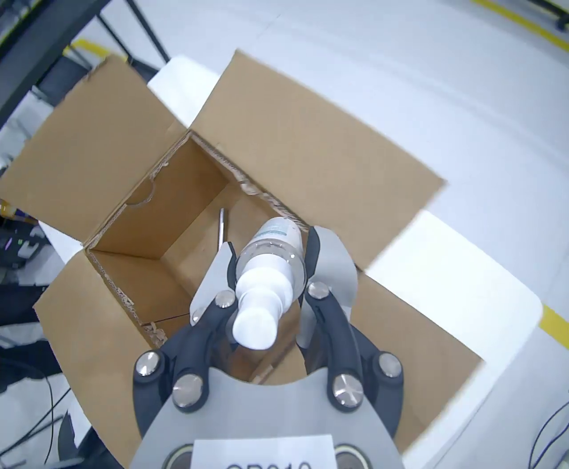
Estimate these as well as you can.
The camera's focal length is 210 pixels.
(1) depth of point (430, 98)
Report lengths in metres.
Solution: 1.061 meters
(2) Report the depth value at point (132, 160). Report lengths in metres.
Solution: 0.287 meters
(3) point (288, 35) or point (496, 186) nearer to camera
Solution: point (496, 186)
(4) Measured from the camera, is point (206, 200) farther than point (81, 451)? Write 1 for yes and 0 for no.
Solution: 0
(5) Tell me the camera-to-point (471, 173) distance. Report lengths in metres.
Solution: 0.944 meters
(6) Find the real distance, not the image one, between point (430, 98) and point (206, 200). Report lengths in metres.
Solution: 1.303 meters
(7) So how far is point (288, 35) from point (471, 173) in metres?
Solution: 1.345 meters
